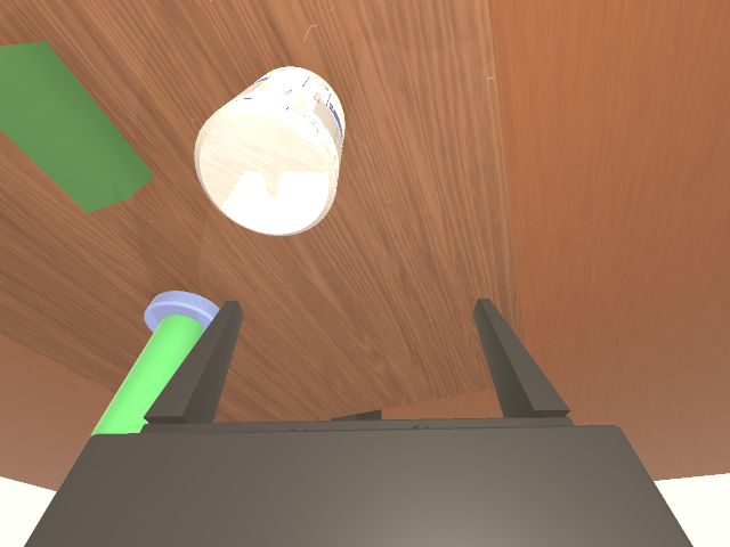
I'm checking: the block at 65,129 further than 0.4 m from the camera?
No.

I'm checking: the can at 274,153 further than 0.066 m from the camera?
Yes.

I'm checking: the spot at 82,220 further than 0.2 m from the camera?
Yes.

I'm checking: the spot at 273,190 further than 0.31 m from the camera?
No.

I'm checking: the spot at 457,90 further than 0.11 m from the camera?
Yes.

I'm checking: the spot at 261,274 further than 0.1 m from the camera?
Yes.

